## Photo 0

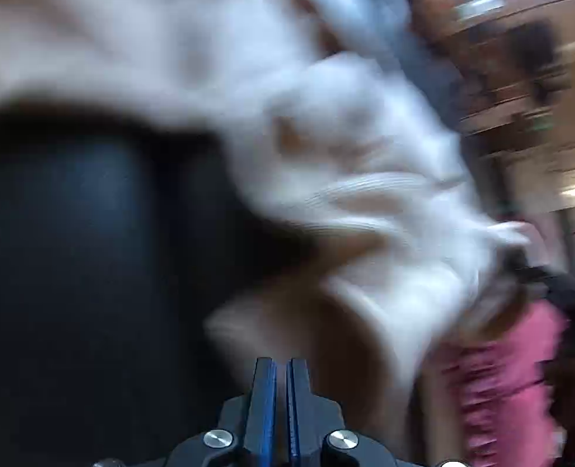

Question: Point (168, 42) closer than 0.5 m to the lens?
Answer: Yes

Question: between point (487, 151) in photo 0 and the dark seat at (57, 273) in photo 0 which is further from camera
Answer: It's point (487, 151) in photo 0.

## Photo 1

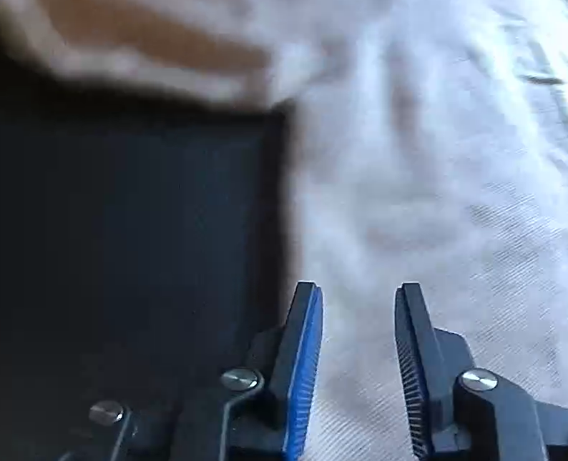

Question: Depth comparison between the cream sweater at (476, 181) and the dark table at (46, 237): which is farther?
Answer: It would be the cream sweater.

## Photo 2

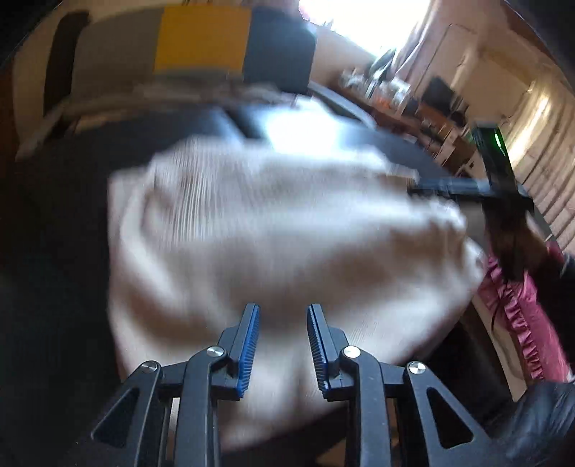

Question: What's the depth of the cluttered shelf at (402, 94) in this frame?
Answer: Maybe 1.212 m.

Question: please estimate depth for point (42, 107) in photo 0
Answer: The camera is 0.129 m from point (42, 107) in photo 0.

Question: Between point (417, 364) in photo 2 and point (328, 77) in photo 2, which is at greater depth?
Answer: Looks like point (328, 77) in photo 2.

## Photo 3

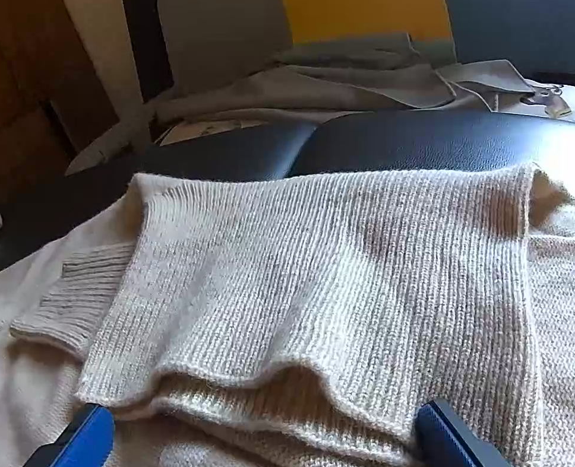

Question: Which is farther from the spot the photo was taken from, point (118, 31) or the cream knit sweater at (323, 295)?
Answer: That would be point (118, 31).

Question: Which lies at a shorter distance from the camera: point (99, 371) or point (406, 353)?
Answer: Going with point (406, 353).

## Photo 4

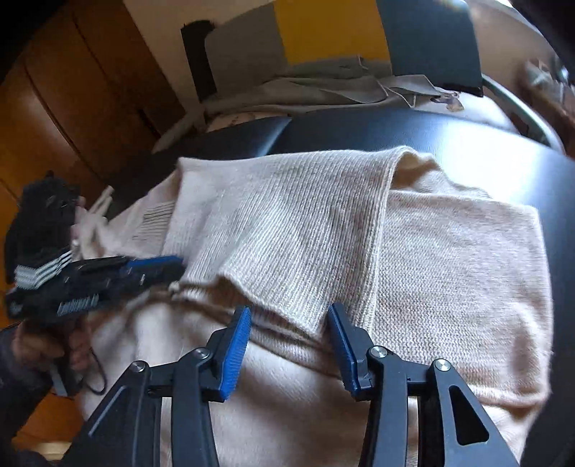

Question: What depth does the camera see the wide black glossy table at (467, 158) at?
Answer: I'd say 0.180 m.

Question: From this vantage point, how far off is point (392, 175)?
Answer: About 0.112 m.

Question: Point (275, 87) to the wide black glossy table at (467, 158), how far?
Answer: Approximately 0.682 m.

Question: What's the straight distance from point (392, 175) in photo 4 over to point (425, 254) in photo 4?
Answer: Straight line: 0.048 m.

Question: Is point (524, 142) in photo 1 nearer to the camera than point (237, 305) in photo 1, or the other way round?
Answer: Closer: point (237, 305) in photo 1

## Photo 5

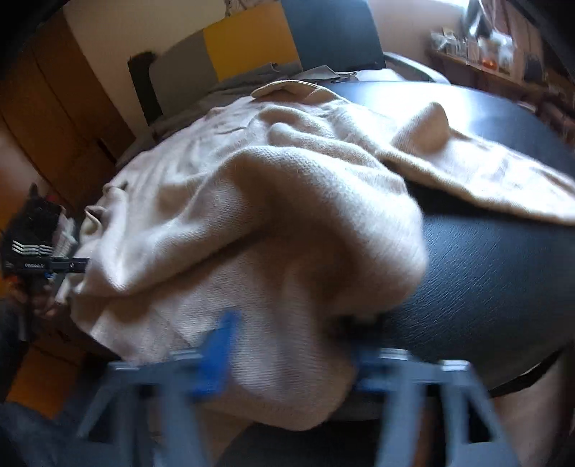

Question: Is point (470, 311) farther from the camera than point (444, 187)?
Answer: No

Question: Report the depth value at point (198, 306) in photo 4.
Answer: Somewhere near 0.121 m.

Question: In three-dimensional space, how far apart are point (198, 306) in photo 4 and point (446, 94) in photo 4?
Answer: That's roughly 0.818 m.

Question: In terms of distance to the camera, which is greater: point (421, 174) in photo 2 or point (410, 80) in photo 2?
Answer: Point (410, 80) in photo 2, by depth.

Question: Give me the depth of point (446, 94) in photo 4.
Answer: Somewhere near 0.427 m.

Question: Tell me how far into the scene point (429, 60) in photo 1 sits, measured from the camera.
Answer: 0.292 m, roughly.

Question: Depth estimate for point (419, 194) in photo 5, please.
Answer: Its depth is about 0.173 m.

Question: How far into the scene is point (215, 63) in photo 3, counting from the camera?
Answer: Roughly 0.938 m.

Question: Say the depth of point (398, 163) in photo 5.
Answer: It's about 0.173 m away.

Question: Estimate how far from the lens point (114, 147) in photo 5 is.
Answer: 0.998 m.

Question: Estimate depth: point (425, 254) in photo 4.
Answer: Roughly 0.106 m.

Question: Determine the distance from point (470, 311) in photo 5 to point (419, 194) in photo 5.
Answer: My estimate is 0.112 m.

